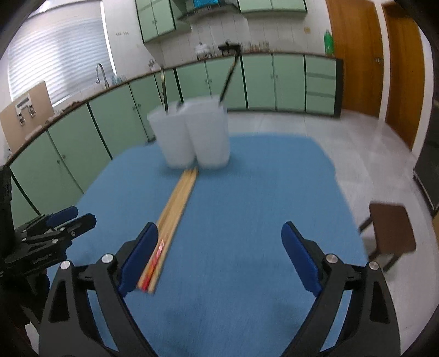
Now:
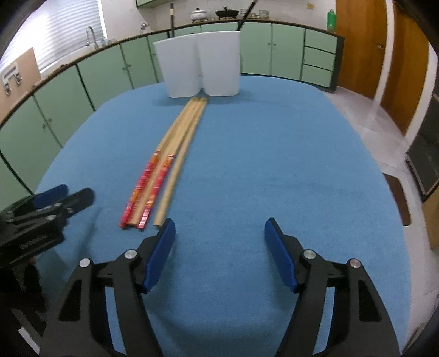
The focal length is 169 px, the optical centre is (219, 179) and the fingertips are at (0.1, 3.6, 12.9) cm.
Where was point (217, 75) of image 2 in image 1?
[206, 147]
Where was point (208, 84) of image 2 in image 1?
[200, 155]
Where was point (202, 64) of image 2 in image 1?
[193, 139]
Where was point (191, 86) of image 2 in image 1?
[185, 157]
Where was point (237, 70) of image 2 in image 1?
[228, 135]
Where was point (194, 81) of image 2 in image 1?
[187, 152]
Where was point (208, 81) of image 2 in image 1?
[199, 152]
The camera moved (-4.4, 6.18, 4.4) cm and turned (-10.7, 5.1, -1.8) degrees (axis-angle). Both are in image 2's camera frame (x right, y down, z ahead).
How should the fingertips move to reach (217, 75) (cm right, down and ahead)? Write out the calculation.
Match in image 1: (206, 147)
Lens distortion: too large to triangulate
Estimated depth: about 24.5 cm
Right of the camera: about -0.5 cm
Down from the camera: about -17.6 cm
From the fingertips = (right, down, depth) - fingertips = (-0.5, -17.6, 24.5) - (0.1, 3.6, 12.9) = (-0.6, -21.2, 11.6) cm
Between the fingers? no
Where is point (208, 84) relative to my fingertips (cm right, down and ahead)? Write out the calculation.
Match in image 1: (200, 155)
Lens distortion: too large to triangulate
Estimated depth: about 26.6 cm
Right of the camera: about -2.0 cm
Down from the camera: about -16.8 cm
From the fingertips = (right, down, depth) - fingertips = (-2.0, -16.8, 26.6) - (0.1, 3.6, 12.9) = (-2.1, -20.4, 13.7) cm
Between the fingers? no
